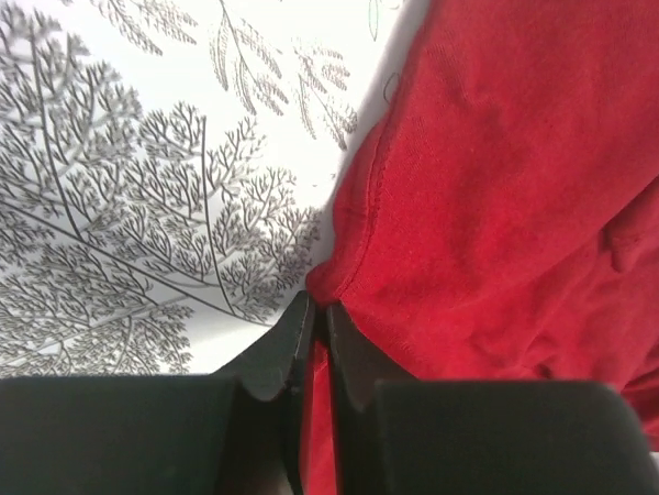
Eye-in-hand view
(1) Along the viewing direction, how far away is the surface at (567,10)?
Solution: 13.2 cm
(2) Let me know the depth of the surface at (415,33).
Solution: 11.5 cm
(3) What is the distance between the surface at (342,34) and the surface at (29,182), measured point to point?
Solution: 8.1 cm
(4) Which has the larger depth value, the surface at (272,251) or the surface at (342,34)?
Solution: The surface at (272,251)
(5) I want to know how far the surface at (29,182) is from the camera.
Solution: 9.5 cm
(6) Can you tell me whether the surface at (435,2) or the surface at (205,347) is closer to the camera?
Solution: The surface at (435,2)
